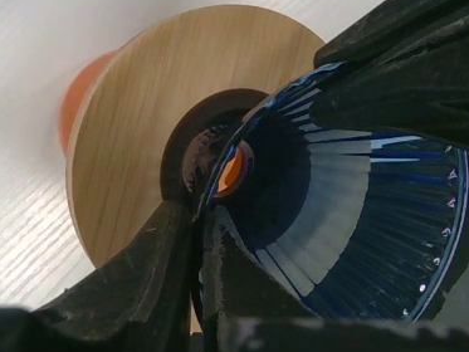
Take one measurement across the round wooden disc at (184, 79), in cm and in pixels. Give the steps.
Real size ≈ 9.2 cm
Opposite edges: (66, 194), (259, 7)
Apparent size = √((259 − 66)² + (194 − 7)²) = 269 px
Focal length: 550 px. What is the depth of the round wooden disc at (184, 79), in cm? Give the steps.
Depth = focal length × real size ÷ apparent size = 550 × 9.2 ÷ 269 = 18.8 cm
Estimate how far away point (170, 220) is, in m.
0.126
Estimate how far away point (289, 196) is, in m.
0.202
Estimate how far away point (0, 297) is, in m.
0.306
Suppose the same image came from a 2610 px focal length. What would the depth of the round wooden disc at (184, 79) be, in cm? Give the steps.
Depth = focal length × real size ÷ apparent size = 2610 × 9.2 ÷ 269 = 89.3 cm
